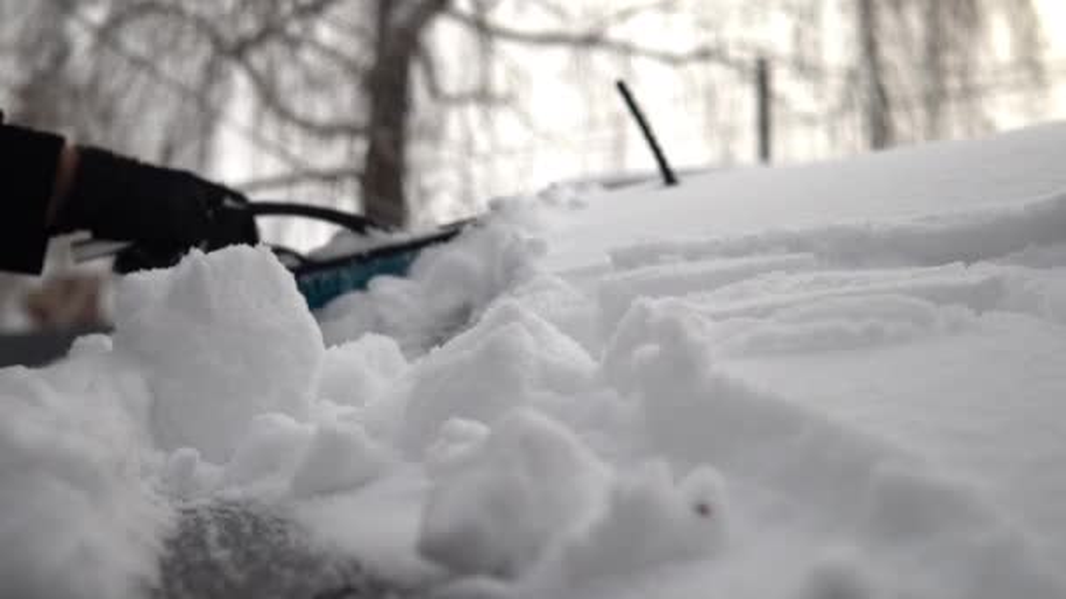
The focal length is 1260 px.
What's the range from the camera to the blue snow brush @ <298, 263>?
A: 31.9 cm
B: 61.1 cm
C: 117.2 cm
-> C
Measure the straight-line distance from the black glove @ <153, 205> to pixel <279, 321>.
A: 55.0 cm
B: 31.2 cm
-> B
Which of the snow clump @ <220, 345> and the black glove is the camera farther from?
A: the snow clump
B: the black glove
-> B
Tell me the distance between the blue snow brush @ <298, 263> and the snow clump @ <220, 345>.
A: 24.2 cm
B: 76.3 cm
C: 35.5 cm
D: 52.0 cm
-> C
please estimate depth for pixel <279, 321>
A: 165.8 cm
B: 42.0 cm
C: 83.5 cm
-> C
